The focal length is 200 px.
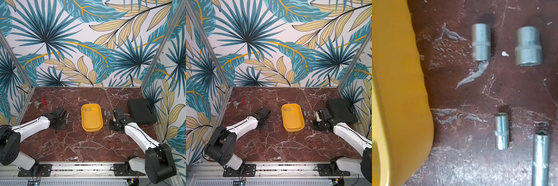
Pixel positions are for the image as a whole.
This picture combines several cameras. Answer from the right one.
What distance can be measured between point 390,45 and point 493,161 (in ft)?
0.36

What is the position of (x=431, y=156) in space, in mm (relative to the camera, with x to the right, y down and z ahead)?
(-27, 52, 191)

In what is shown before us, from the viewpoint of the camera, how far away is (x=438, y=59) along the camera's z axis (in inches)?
6.93

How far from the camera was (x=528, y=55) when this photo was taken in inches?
5.06

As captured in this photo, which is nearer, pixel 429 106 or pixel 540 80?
pixel 540 80

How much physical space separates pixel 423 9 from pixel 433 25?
15mm

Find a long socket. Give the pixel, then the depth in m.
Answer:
(540, 164), 0.140 m

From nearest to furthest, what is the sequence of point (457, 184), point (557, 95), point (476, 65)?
point (557, 95) → point (476, 65) → point (457, 184)

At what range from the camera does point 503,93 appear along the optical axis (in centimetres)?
15.6

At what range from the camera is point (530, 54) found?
128 millimetres

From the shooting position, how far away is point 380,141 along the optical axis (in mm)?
121

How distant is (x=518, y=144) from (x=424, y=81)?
0.09 meters

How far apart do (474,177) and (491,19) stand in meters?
0.12

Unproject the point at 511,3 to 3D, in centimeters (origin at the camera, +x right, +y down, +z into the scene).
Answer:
(3.4, -6.2, 14.5)

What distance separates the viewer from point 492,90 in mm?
159

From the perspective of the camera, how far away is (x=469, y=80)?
167 millimetres

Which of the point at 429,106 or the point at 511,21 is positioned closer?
the point at 511,21

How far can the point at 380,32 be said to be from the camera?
136 millimetres
